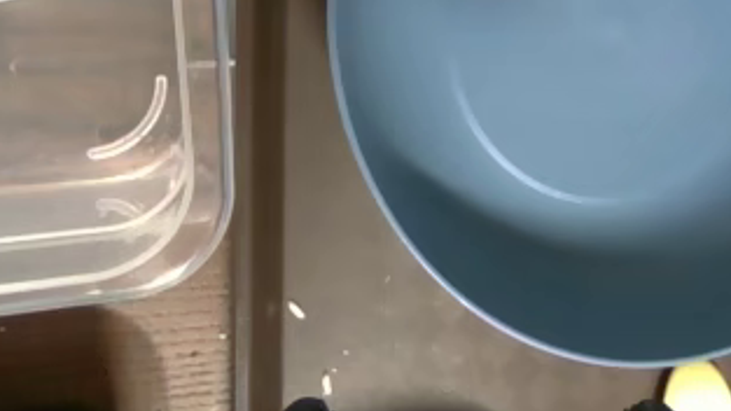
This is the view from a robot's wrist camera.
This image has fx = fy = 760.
Q1. What's the distance to the spot at (451, 344) from the camera position?
A1. 260 millimeters

Q2. In this picture, how far from the camera is the spot at (223, 351)?
A2. 252 millimeters

Q3. the spot at (64, 68) further than 120 millimeters from cam
Write 1 for yes and 0 for no.
A3. 1

